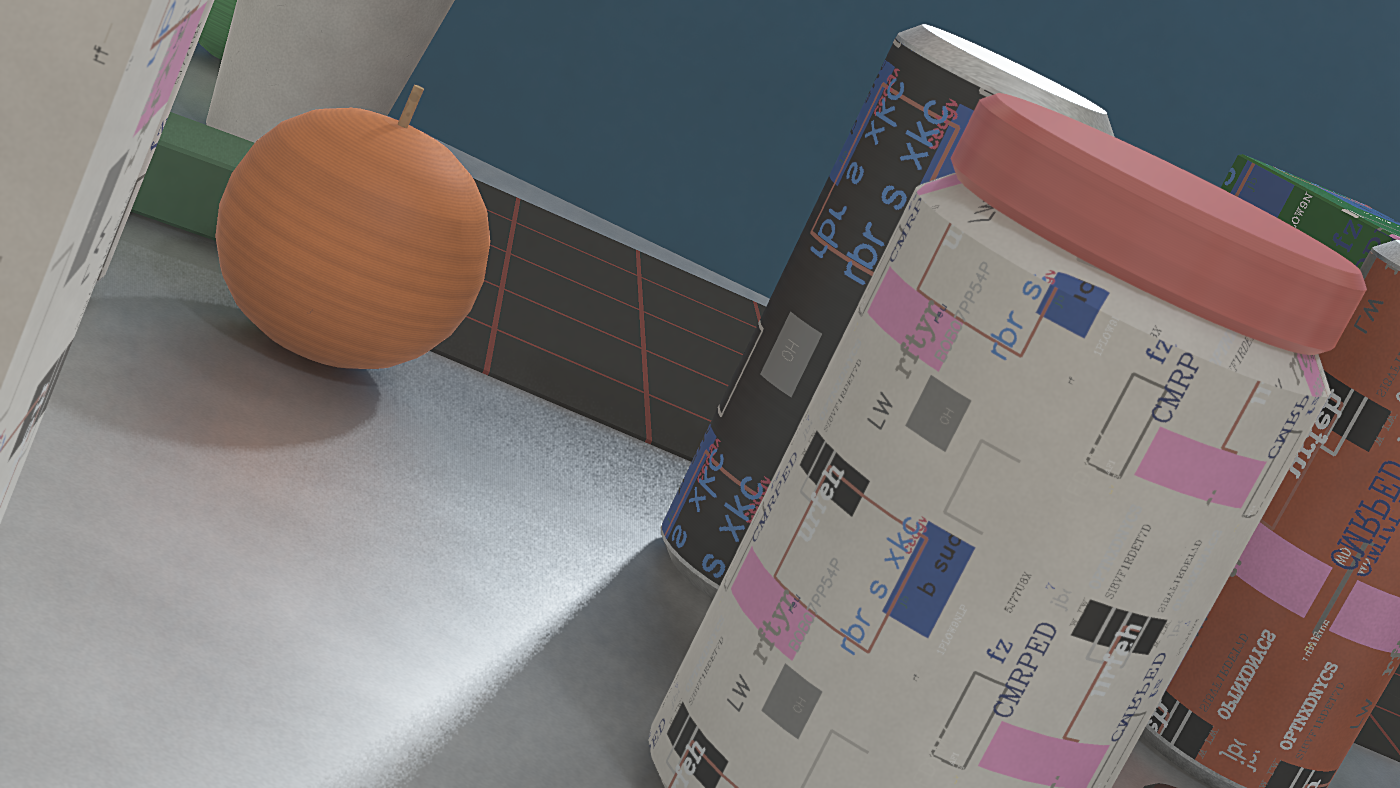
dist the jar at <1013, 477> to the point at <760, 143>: 85 cm
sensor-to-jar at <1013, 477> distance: 35 cm
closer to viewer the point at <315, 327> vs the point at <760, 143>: the point at <315, 327>
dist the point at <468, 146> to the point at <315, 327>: 70 cm
